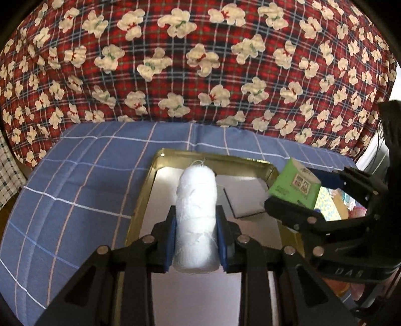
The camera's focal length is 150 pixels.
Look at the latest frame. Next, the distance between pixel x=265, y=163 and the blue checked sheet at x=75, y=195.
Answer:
31.9 cm
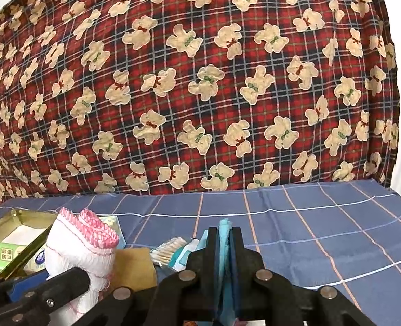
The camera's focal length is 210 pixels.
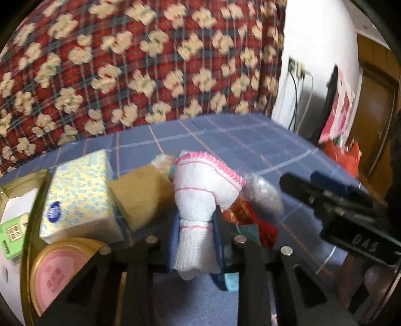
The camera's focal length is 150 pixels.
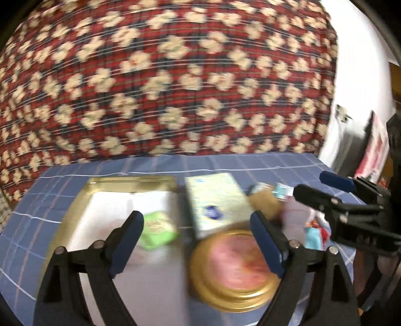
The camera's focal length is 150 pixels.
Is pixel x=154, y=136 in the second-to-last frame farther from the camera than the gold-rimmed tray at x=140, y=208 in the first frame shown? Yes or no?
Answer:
yes
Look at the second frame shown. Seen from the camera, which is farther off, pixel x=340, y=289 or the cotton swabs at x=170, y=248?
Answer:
the cotton swabs at x=170, y=248
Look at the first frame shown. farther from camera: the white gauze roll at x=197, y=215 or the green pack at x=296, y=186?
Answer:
the green pack
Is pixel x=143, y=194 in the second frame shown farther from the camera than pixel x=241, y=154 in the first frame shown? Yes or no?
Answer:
yes
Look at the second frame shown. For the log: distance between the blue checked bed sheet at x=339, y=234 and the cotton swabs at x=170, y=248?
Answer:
24.1 cm
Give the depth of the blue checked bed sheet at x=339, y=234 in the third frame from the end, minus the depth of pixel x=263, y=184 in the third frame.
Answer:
5.8 cm
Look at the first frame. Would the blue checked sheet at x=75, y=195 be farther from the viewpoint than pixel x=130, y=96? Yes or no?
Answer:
no
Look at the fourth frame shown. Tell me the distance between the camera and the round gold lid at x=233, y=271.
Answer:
13.8 cm
